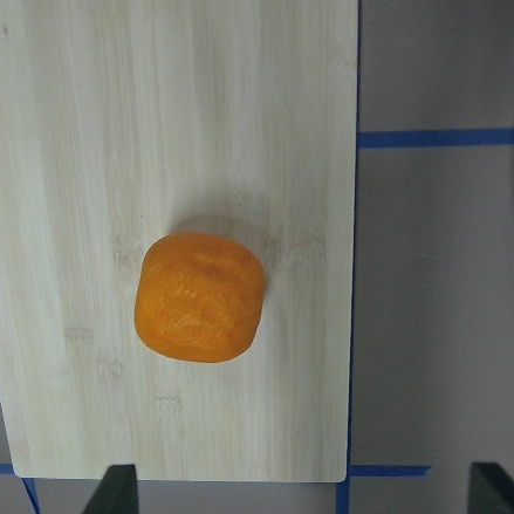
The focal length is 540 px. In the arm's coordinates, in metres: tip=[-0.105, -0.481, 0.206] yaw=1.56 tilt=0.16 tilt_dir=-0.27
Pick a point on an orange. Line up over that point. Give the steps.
Orange: at (201, 283)
Spot straight below the gripper: (289, 292)
Error right in the picture ≈ -0.045 m
Error up in the picture ≈ 0.025 m
Picture right, in the arm's axes = (cos(yaw), sin(yaw)) = (cos(1.56), sin(1.56)) = (0.011, 1.000)
Picture up, in the arm's axes = (-sin(yaw), cos(yaw)) = (-1.000, 0.011)
Move = error right × picture right + error up × picture up = -0.045 × (0.011, 1.000) + 0.025 × (-1.000, 0.011) = (-0.025, -0.045) m
New position = tip + move = (-0.105, -0.481) + (-0.025, -0.045) = (-0.130, -0.526) m
Length of the move = √((-0.025)² + (-0.045)²) = 0.051 m
Already lined up (within 0.02 m)? 0.051 ≥ 0.02, so no
